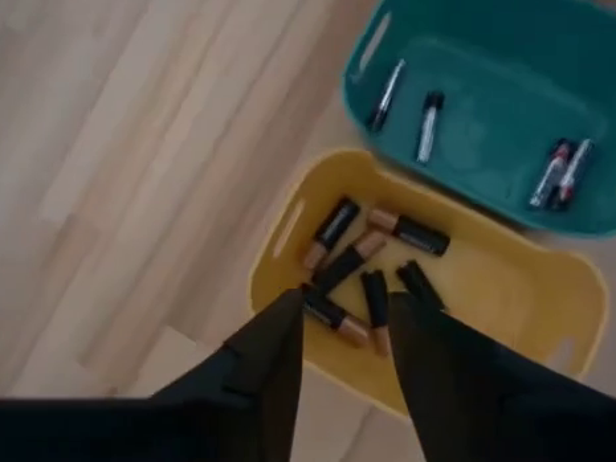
Prompt: For this image, determine the depth of the yellow tray at [501, 322]. I need it in cm. Use a full sentence.
Response: The yellow tray at [501, 322] lies at roughly 24.5 cm from the camera.

Prompt: If you stretched a string from the teal tray at [514, 72] straight to the yellow tray at [501, 322], how long would it be (cm)? Use a full sentence.
Response: distance from the teal tray at [514, 72] to the yellow tray at [501, 322] is roughly 14.9 cm

Prompt: is the camera less than 10 cm away from the teal tray at [514, 72]
Reply YES or NO.
Response: NO.

Prompt: How far from the camera would you say point [13, 13] is (cm)? Use a full sentence.
Response: Seen from the camera, point [13, 13] lies at a depth of 30.2 cm.

Prompt: which is deeper point [460, 389] or point [192, 31]
Use a full sentence.
Response: Between point [460, 389] and point [192, 31], the more distant from the lens is point [192, 31].

Prompt: Tell me the distance from the camera to point [309, 436]. I need it in cm. Use a full sentence.
Response: Relative to the camera, point [309, 436] sits at a depth of 25.3 cm.

Prompt: Point [526, 143] — depth (cm)? Use a full sentence.
Response: The depth of point [526, 143] is 25.5 cm.

Prompt: For point [110, 391] and point [603, 287], which is farther from the camera? Use a full sentence.
Response: In this photo, of point [110, 391] and point [603, 287], the more distant one is point [110, 391].

